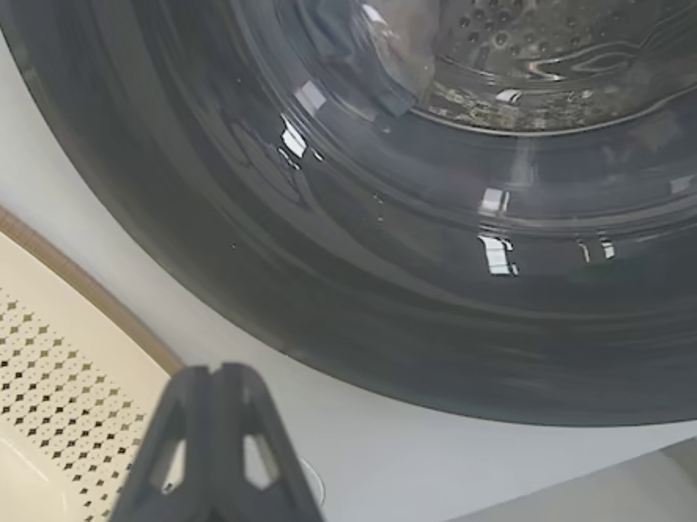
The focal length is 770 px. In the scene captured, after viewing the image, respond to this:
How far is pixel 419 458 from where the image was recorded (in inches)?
19.85

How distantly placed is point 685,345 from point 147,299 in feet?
0.922

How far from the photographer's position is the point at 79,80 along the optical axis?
0.322 metres

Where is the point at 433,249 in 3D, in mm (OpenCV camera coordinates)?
(39, -5, 369)

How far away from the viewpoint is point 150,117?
0.330 m

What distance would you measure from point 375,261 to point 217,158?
0.088 metres

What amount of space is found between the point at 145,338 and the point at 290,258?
0.146 m

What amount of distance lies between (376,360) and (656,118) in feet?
0.560

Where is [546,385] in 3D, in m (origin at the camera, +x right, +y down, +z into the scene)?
(0.092, 0.059, 0.382)

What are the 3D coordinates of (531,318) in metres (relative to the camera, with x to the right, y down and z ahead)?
(0.082, 0.027, 0.369)

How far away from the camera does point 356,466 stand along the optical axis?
0.521 metres

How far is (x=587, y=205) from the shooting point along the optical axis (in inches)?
14.74

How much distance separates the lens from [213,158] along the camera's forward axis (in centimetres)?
34.1

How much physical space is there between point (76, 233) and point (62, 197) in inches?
1.00

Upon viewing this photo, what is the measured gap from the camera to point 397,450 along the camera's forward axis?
1.649 feet

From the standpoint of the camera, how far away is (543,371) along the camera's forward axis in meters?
0.379

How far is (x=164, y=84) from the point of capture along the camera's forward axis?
324 mm

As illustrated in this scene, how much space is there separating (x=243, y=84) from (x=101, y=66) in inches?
2.45
